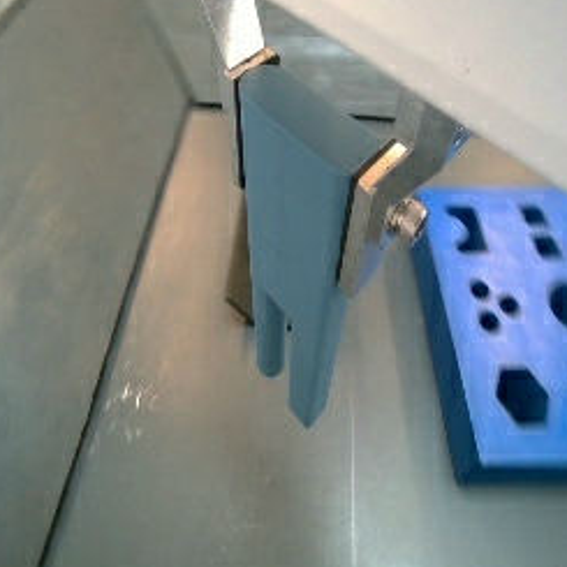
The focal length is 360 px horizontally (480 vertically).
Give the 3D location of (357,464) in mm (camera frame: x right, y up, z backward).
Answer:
(66, -122, -324)

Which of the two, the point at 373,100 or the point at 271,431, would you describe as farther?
the point at 373,100

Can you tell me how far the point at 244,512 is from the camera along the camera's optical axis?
1.005 ft

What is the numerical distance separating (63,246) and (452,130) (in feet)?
1.254

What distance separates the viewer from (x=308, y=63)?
547 millimetres

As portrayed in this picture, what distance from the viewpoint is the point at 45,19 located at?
1.344ft

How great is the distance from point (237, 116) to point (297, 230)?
0.126ft

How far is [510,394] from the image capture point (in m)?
0.333

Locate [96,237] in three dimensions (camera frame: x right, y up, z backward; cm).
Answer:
(-20.6, 3.8, -39.3)

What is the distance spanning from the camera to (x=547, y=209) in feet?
1.295

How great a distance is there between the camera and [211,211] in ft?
1.537

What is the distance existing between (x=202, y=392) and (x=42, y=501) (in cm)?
14.7

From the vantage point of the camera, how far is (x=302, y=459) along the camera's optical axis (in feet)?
1.071

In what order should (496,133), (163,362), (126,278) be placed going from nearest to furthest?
(496,133), (163,362), (126,278)

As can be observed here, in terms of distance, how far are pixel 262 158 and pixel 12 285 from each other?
308 millimetres

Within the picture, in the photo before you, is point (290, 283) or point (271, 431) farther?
point (271, 431)

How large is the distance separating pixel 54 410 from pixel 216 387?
145 millimetres

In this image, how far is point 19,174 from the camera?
0.352 meters

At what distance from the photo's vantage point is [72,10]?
44.2cm

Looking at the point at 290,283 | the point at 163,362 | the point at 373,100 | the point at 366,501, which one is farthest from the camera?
the point at 373,100

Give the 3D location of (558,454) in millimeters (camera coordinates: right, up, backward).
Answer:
(210, -98, -276)

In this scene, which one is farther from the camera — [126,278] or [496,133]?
[126,278]

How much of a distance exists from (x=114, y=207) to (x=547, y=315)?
457 millimetres
